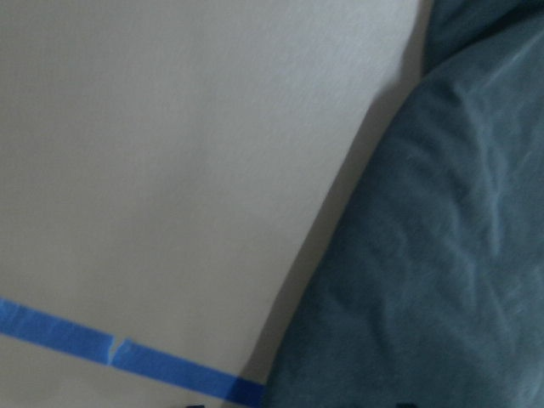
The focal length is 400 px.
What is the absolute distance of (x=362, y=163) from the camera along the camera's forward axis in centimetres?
16.9

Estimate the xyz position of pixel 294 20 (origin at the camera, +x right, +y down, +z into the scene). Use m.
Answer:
(0.008, -0.069, 0.148)

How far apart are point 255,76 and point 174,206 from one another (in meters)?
0.055

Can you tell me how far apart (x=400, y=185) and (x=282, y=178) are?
5.2cm

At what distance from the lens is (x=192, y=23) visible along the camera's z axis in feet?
0.434

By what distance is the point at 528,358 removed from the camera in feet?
0.669

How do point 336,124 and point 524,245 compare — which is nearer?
point 336,124

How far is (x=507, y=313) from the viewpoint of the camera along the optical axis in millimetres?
204

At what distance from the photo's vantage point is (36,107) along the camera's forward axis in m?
0.116

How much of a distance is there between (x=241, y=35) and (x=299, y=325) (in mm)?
112

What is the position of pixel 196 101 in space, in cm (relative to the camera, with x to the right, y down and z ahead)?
(-2.6, -3.6, 13.6)

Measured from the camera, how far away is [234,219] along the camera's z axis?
0.479 ft

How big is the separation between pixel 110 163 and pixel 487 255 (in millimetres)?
179

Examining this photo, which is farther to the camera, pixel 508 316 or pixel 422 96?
pixel 508 316

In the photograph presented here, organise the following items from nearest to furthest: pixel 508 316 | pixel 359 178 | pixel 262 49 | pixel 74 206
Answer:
pixel 74 206 → pixel 262 49 → pixel 359 178 → pixel 508 316

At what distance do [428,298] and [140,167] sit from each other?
5.14 inches

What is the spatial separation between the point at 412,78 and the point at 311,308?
11.0 cm

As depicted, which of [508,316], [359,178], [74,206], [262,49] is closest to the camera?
[74,206]

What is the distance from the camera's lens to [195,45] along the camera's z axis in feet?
0.437

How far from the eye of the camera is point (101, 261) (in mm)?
128

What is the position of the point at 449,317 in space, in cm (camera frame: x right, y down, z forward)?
(7.9, 5.0, 17.7)

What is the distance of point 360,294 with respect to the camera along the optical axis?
16.1cm

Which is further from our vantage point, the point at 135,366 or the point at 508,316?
the point at 508,316
